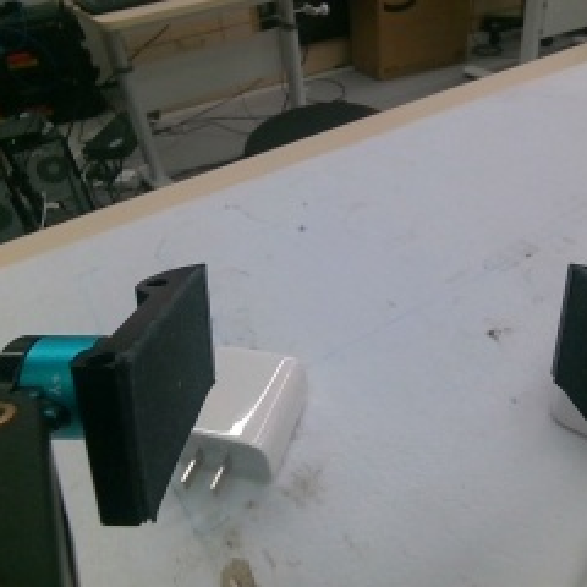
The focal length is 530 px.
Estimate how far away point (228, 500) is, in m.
0.214
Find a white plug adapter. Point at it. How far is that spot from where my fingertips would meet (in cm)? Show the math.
Where the fingertips would meet: at (386, 322), depth ≈ 11.2 cm
White plug adapter: at (253, 409), depth ≈ 21.4 cm
Forward = object depth - fingertip depth = 21.4 - 11.2 = 10.2 cm
Right of the fingertips ≈ -4.4 cm
Down from the fingertips ≈ 4.1 cm
Total distance = √(forward² + right² + down²) = √(10.2² + (-4.4)² + 4.1²) = 11.8 cm
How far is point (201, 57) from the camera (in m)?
1.777
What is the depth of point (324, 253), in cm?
34.3
